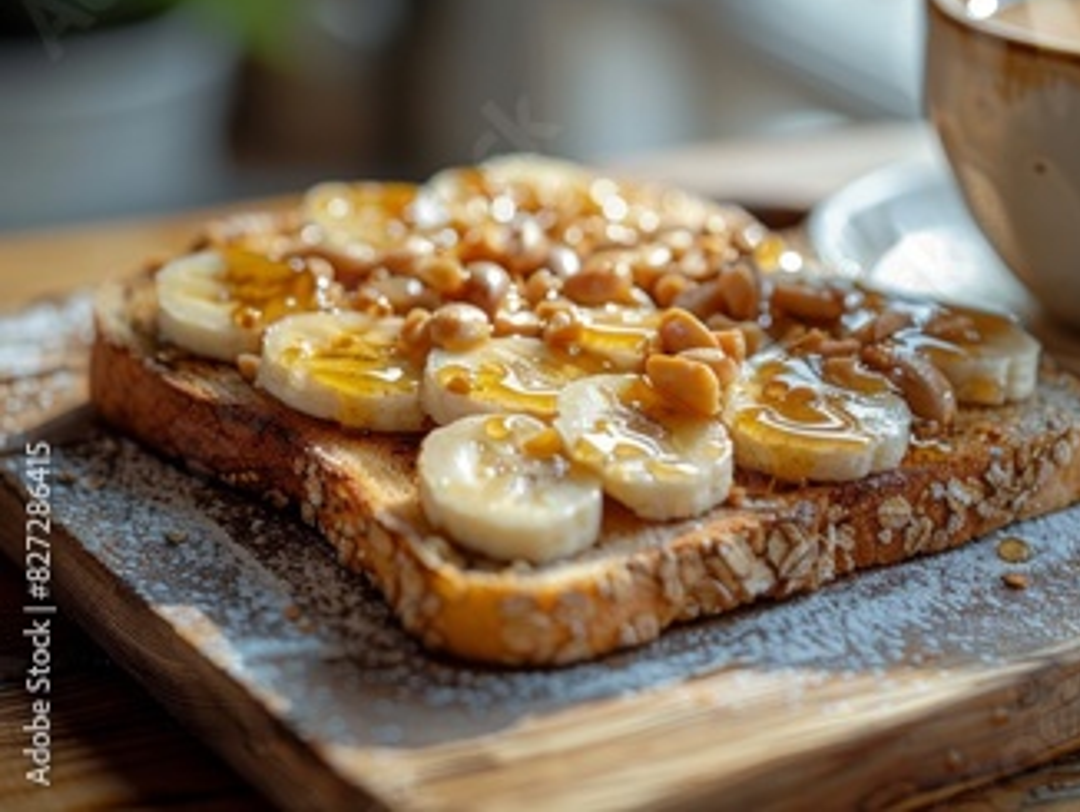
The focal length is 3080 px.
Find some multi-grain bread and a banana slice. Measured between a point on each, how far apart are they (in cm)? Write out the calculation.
Multi-grain bread: pixel (631, 548), depth ≈ 46.1 cm
Banana slice: pixel (508, 488), depth ≈ 46.1 cm
Offset across the image ≈ 2.0 cm
Depth offset = 46.1 - 46.1 = 0.0 cm
Distance = √(offset across the image² + depth offset²) = √(2.0² + 0.0²) = 2.0 cm
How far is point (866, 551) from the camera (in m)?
0.483
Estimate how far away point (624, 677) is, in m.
0.448
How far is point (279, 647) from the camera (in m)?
0.450
